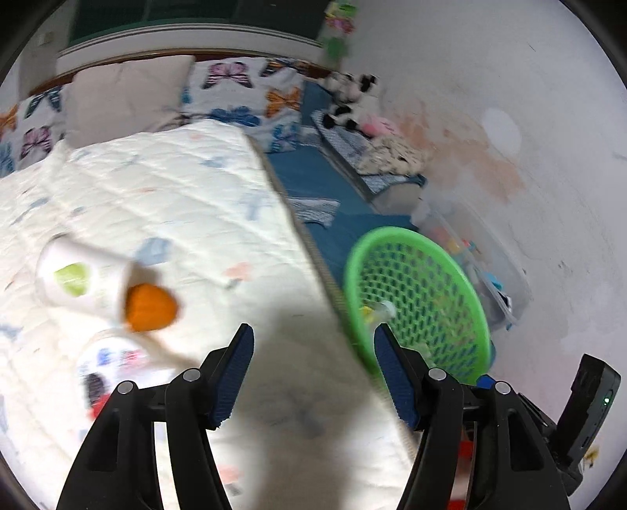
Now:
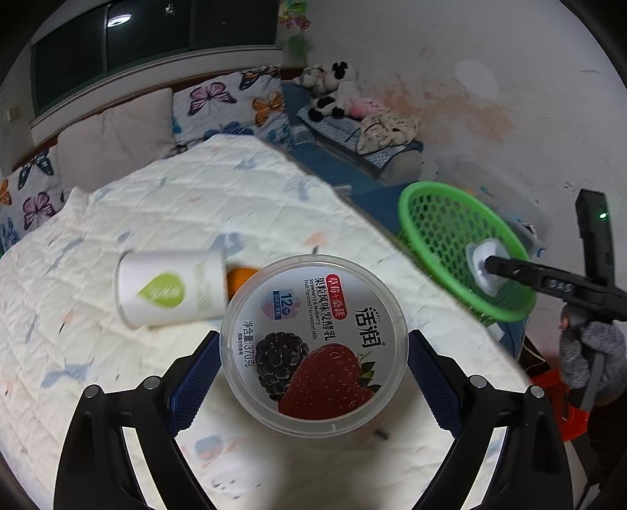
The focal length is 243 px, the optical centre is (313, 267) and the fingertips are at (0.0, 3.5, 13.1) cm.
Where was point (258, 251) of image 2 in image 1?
[178, 268]
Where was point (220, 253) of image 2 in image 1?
[130, 262]
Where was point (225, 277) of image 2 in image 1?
[128, 286]
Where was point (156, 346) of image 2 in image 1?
[67, 333]
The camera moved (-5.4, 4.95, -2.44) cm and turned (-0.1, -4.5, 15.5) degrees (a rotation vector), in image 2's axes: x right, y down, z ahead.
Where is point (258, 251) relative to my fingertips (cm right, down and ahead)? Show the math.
In image 1: (178, 268)
Lens distortion: too large to triangulate
Estimated depth ~ 24.3 cm
Right of the camera = (x - centre x) * depth / focal length = (258 - 313) * 24.3 / 243 = -5.5 cm
Down from the camera = (y - centre y) * depth / focal length = (251 - 267) * 24.3 / 243 = -1.6 cm
Offset = (right, down, depth) - fingertips = (-5.5, -1.6, 24.3) - (0.0, 3.5, 13.1) = (-5.5, -5.1, 11.2) cm
Between the fingers? no
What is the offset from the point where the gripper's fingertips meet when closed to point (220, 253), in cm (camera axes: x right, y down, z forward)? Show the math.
In image 1: (130, 262)
Lens distortion: too large to triangulate
Estimated depth ~ 17.1 cm
Right of the camera ~ -6.9 cm
Down from the camera ~ -1.0 cm
Offset = (right, down, depth) - fingertips = (-6.9, -1.0, 17.1) - (0.0, 3.5, 13.1) = (-6.9, -4.5, 4.0) cm
Between the fingers? no
